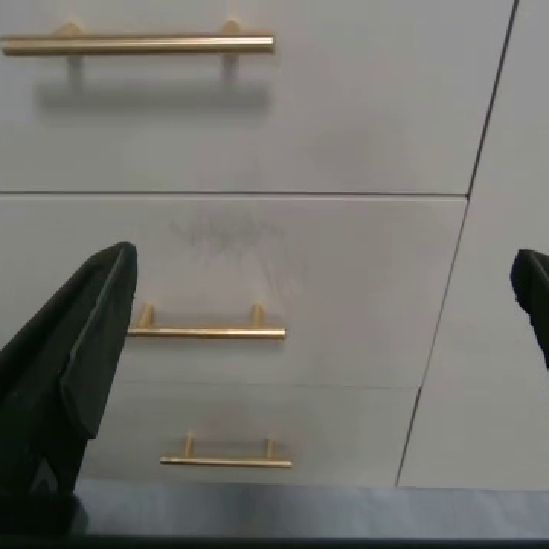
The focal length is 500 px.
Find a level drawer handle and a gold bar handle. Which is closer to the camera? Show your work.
Level drawer handle: at (144, 328), depth ≈ 40.9 cm
Gold bar handle: at (69, 43), depth ≈ 23.9 cm
Compare the depths: 23.9 < 40.9
Closer: gold bar handle
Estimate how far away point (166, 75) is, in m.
0.276
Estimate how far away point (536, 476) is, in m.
0.633
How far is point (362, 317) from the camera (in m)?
0.418
